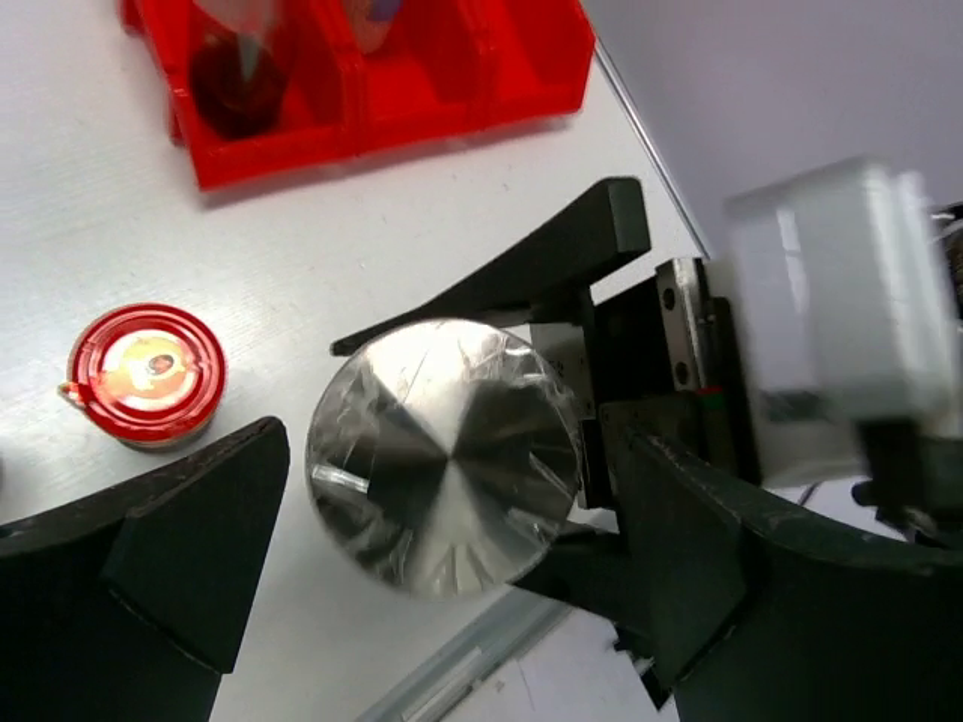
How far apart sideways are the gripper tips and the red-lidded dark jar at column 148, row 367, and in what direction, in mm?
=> 145 mm to the left
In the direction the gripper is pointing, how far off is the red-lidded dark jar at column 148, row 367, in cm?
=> 8.9 cm
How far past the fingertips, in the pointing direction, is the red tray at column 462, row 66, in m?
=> 0.421 m
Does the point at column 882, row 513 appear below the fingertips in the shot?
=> yes
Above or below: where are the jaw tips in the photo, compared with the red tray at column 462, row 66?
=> below
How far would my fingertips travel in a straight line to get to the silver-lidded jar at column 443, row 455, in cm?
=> 0.6 cm
